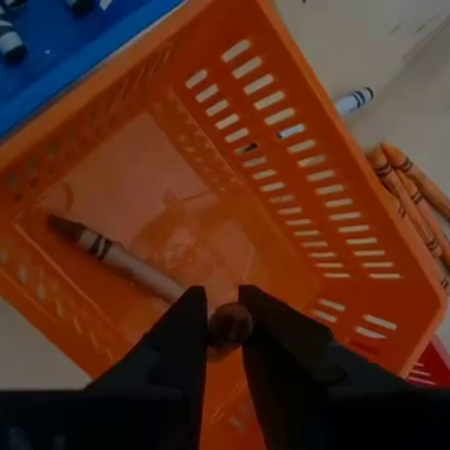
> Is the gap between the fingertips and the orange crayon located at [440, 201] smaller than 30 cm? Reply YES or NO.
YES
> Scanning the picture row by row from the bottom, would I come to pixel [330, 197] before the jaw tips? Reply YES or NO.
NO
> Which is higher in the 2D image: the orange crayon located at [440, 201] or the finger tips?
the orange crayon located at [440, 201]
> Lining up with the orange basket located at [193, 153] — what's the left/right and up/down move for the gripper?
left: 0.9 cm, up: 2.6 cm
